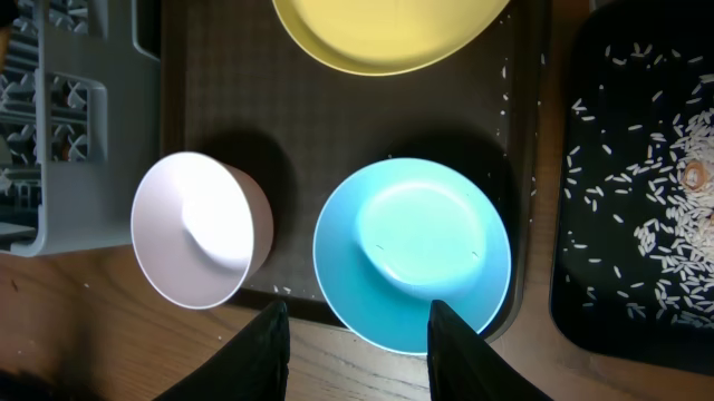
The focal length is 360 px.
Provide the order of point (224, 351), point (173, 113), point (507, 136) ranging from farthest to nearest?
point (173, 113) → point (507, 136) → point (224, 351)

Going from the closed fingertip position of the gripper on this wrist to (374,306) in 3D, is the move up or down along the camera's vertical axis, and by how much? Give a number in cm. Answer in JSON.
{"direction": "down", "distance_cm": 4.0}

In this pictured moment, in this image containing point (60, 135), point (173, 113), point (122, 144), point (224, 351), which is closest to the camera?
point (224, 351)

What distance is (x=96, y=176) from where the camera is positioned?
282mm

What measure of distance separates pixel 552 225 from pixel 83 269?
451mm

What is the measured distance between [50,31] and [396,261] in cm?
29.1

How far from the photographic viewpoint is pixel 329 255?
0.810 feet

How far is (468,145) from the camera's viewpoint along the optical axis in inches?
9.67

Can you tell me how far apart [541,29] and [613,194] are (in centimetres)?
11.2

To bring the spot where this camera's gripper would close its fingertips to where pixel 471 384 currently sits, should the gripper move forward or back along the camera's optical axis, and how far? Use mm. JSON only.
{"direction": "back", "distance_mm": 28}

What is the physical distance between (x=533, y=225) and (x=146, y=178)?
286mm

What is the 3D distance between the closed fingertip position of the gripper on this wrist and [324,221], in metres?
0.148

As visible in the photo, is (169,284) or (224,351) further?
(169,284)

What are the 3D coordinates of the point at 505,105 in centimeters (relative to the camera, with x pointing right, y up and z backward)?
(10.0, 6.1, -23.6)

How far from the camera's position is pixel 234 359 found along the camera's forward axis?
0.221 ft

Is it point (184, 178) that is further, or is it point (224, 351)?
point (184, 178)

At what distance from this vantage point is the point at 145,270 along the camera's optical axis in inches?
11.32

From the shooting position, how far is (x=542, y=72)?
22.8 centimetres

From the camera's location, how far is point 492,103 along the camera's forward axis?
0.239 m

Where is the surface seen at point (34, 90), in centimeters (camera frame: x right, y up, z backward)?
(-34.3, 11.6, -38.5)

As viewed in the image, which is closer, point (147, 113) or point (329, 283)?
point (329, 283)

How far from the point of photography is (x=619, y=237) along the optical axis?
0.719ft

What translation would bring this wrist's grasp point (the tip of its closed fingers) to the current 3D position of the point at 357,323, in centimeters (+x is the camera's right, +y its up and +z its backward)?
(0.3, -4.6, -13.8)

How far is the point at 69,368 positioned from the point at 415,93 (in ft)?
1.561

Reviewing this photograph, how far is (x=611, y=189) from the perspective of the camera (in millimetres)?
219

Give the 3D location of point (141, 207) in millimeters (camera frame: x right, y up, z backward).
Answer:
(-171, -7, -289)

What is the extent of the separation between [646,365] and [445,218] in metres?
0.150
